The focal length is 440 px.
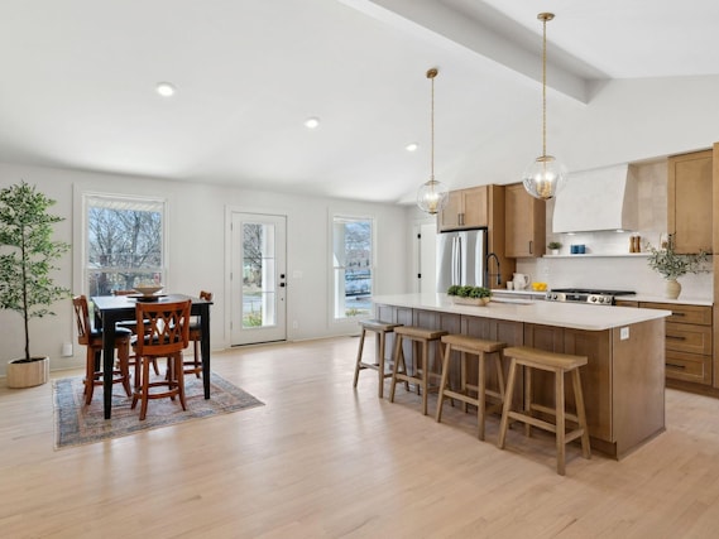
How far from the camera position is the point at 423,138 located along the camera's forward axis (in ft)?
19.1

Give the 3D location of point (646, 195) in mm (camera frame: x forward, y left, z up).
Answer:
(5045, -3273, 851)

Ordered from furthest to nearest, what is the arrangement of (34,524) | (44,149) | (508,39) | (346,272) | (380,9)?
1. (346,272)
2. (44,149)
3. (508,39)
4. (380,9)
5. (34,524)

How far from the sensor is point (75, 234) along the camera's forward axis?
513 centimetres

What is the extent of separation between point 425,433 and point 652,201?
3892 millimetres

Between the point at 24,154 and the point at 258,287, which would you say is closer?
the point at 24,154

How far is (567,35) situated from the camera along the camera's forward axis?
12.2ft

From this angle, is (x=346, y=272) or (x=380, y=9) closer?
(x=380, y=9)

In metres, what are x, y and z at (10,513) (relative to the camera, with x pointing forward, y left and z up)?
(2.16, 1.74, -1.21)

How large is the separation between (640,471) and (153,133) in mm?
5064

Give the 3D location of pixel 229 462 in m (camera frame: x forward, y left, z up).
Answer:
(2.70, 0.81, -1.20)

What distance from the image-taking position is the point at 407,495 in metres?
2.32

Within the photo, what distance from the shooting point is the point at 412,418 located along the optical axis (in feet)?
11.4

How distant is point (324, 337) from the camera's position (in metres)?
7.13

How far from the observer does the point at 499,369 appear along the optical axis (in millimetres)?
3303

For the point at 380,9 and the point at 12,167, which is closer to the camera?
the point at 380,9

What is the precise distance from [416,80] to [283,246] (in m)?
3.24

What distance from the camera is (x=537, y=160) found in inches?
130

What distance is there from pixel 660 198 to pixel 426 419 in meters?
3.74

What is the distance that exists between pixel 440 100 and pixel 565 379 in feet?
10.9

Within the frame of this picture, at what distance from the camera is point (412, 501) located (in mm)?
2262

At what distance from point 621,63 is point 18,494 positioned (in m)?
5.76

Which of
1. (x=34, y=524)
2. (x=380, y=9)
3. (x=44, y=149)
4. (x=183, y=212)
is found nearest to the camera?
(x=34, y=524)
